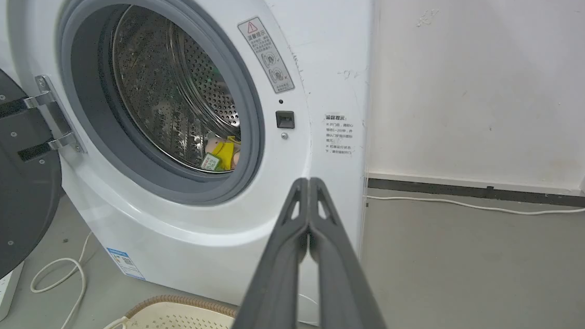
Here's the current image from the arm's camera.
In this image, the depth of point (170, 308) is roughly 49 cm.
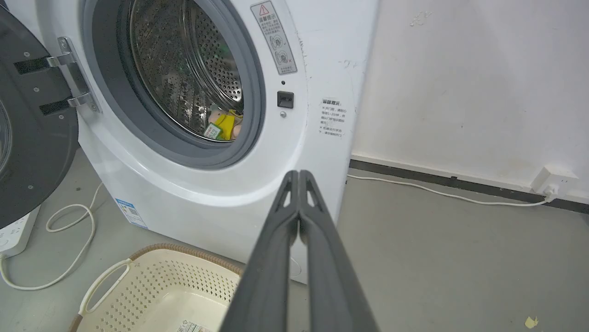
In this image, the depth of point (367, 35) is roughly 22 cm.
